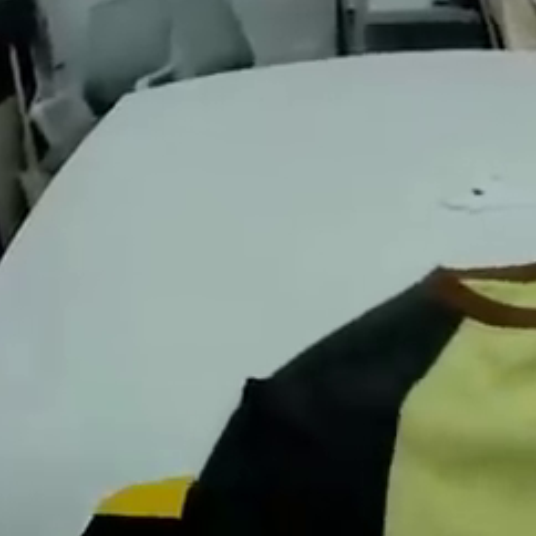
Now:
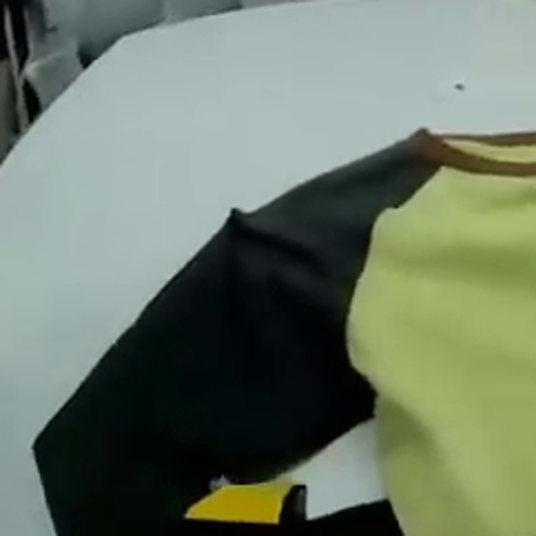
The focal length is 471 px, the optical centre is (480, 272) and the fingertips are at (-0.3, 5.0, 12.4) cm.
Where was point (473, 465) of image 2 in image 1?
out of view
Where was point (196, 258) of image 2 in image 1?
[217, 448]
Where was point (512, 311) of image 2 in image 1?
out of view
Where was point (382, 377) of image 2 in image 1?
out of view
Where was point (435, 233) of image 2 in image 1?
[460, 416]
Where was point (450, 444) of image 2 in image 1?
out of view
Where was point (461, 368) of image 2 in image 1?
out of view
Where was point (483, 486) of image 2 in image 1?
out of view
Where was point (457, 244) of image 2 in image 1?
[483, 429]
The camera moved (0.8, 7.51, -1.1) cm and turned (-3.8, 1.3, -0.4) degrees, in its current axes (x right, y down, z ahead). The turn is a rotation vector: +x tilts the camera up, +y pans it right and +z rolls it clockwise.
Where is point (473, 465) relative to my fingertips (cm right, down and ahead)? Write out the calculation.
Same point in image 1: out of view, so can't triangulate
Depth by eye ≈ 13.6 cm
Right of the camera ≈ -0.2 cm
Down from the camera ≈ 5.9 cm
From the fingertips = (right, down, depth) − fingertips = (-0.2, 5.9, 13.6) − (-0.3, 5.0, 12.4) = (0.1, 0.9, 1.2) cm
If I closed now, would that point be between the fingertips? maybe
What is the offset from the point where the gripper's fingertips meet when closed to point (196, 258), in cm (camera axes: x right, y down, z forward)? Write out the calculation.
Same point in image 1: (217, 448)
Lens distortion: too large to triangulate
Depth by eye ≈ 19.4 cm
Right of the camera ≈ -13.5 cm
Down from the camera ≈ -0.7 cm
From the fingertips = (right, down, depth) − fingertips = (-13.5, -0.7, 19.4) − (-0.3, 5.0, 12.4) = (-13.2, -5.7, 7.0) cm
If I closed now, would that point be between the fingertips? no
